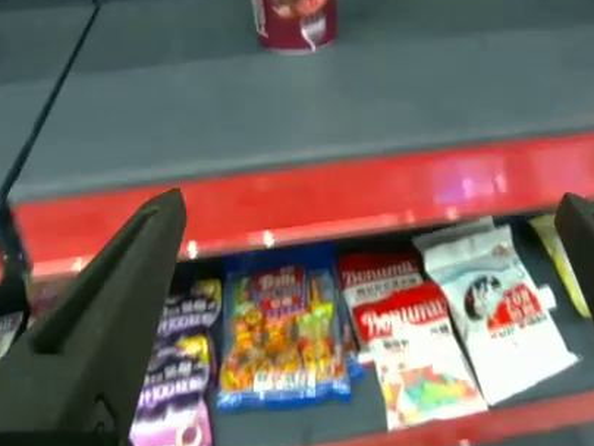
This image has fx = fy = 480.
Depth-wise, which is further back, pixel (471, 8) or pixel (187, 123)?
pixel (471, 8)
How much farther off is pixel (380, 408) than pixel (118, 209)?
30.0 cm
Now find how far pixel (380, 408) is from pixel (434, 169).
39.6 cm
